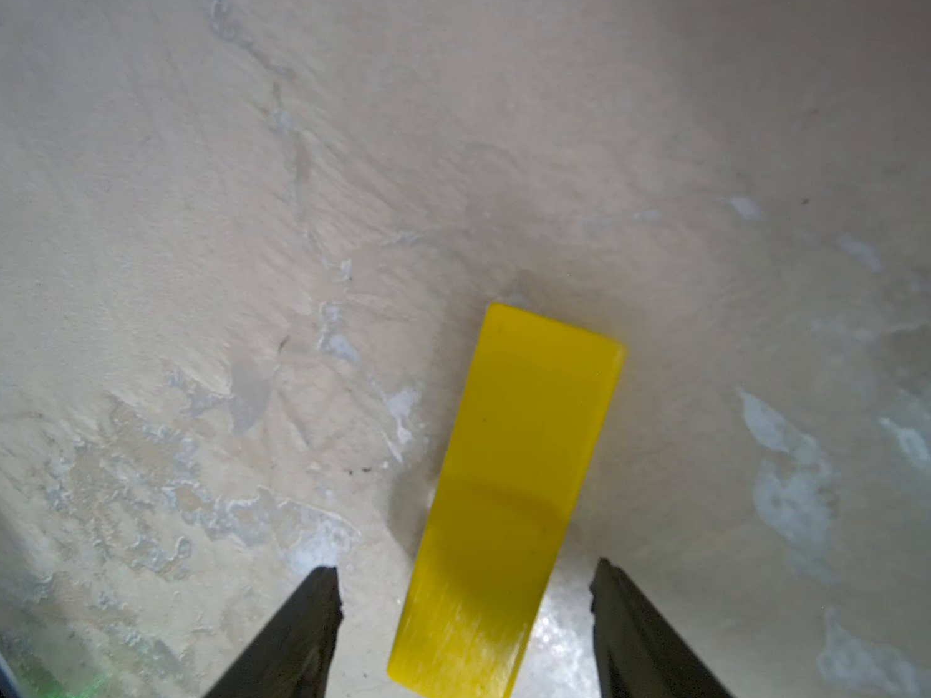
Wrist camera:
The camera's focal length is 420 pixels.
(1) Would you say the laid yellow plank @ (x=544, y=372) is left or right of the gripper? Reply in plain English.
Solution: My answer: right.
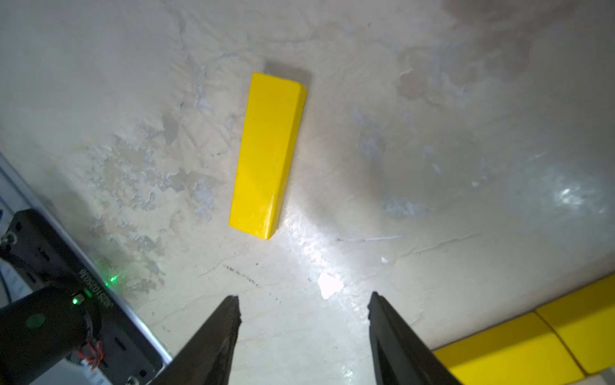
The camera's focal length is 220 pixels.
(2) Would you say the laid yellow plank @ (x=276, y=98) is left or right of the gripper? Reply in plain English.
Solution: My answer: left.
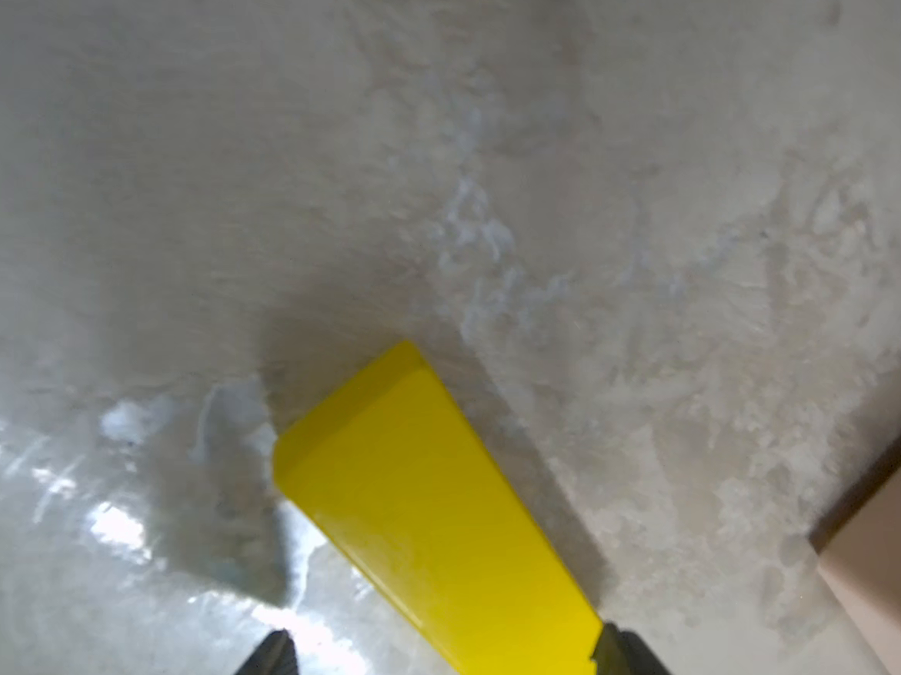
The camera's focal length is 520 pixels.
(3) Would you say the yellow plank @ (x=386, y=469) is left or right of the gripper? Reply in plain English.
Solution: My answer: left.
